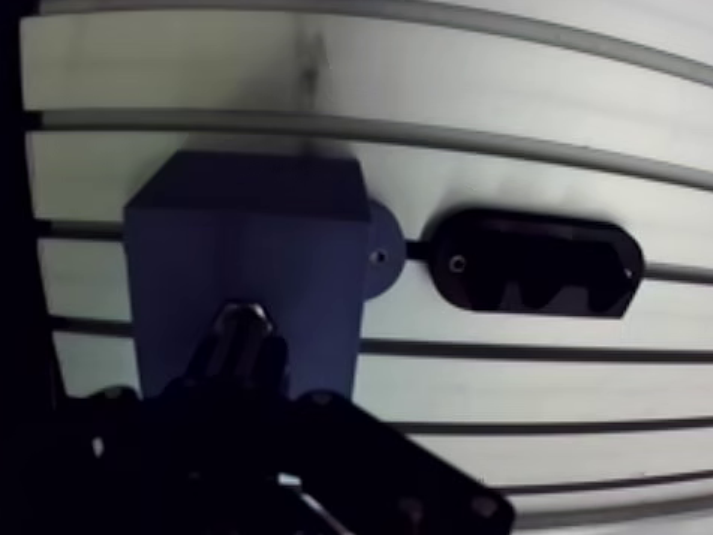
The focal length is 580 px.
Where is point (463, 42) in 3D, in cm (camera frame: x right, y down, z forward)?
(4.2, -8.8, 21.0)

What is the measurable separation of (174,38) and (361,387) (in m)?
0.18

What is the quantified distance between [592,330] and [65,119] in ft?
0.88

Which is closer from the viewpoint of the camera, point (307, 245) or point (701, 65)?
point (307, 245)

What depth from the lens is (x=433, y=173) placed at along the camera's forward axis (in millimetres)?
234

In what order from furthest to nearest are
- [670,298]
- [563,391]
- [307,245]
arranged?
1. [563,391]
2. [670,298]
3. [307,245]

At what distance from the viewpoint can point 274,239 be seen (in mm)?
167

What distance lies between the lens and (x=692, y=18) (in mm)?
205

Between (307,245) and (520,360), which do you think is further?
(520,360)

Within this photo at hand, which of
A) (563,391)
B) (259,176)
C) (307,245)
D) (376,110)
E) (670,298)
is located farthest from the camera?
(563,391)

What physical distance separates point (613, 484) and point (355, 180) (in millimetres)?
270

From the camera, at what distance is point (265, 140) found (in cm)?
22.4

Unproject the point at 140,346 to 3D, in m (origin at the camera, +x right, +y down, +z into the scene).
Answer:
(-0.072, 0.026, 0.180)

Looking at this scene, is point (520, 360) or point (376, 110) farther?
point (520, 360)

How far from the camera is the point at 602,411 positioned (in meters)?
0.29

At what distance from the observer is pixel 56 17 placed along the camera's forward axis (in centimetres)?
19.4

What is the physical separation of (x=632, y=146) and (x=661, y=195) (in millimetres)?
31

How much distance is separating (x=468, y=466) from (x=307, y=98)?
8.51 inches

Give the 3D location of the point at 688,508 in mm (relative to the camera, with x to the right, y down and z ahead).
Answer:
(240, 171, 336)

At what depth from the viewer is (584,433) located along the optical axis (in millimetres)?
302

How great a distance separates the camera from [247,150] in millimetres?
225

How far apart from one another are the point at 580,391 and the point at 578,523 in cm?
11.1

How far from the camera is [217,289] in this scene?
0.566ft
